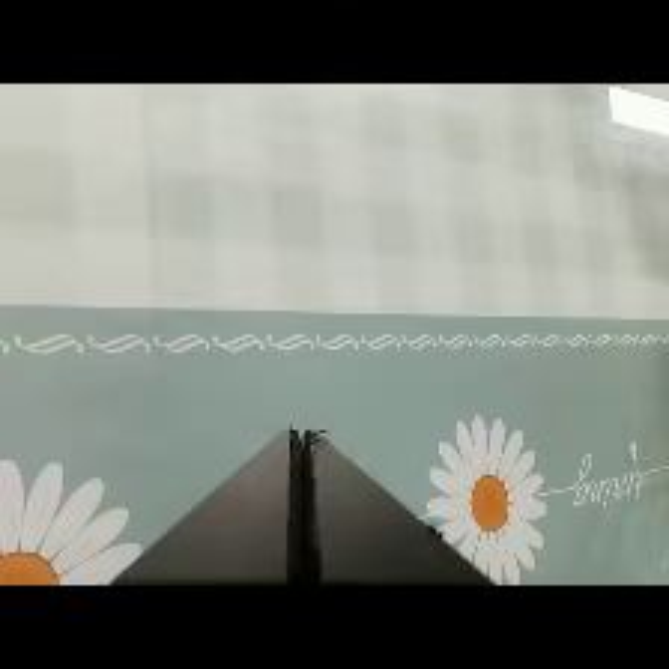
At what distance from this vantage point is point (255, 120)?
435mm

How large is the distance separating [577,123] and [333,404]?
37.5 cm

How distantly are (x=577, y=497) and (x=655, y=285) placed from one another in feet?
0.77

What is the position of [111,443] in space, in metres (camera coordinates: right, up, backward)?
(-0.099, -0.048, -0.355)

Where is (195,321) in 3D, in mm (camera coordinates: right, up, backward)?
(-63, 14, -392)

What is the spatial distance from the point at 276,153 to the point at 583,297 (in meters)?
0.30

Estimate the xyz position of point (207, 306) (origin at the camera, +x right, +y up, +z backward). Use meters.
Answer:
(-0.058, 0.022, -0.398)

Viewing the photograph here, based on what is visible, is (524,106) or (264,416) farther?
(524,106)

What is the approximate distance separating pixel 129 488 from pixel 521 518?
29.0cm

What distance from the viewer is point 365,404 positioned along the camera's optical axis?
44.9cm

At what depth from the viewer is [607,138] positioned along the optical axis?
0.65m

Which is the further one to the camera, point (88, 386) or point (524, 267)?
point (524, 267)

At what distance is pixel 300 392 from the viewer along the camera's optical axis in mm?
422

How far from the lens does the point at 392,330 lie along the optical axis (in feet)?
1.55

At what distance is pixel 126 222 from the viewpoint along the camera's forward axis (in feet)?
1.24

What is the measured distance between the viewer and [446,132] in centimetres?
53.1

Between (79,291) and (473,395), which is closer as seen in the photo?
(79,291)

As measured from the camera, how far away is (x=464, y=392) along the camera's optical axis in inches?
19.65

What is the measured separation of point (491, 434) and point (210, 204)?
0.25m

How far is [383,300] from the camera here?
1.546 feet

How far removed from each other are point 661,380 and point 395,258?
0.32 m
